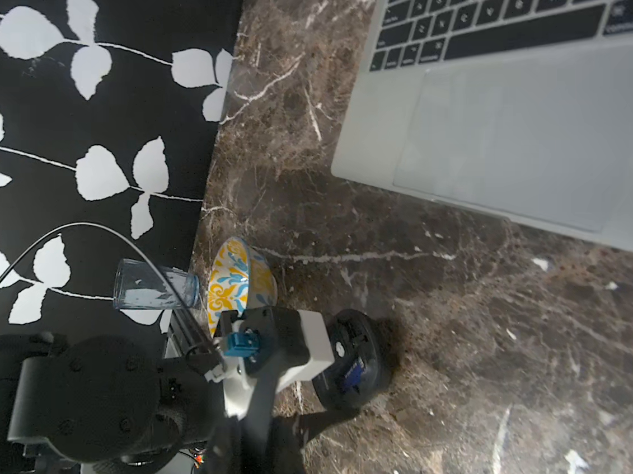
[request] Tell me the distance from the viewpoint to pixel column 567, row 446.
A) 0.21m
B) 0.13m
[reply] A)
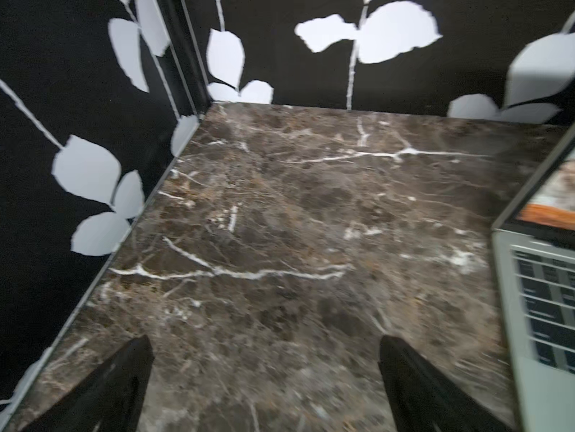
[request] Tell me the distance from the viewpoint to pixel column 155, row 370.
A) 0.05m
B) 0.49m
C) 0.10m
D) 0.22m
[reply] D)
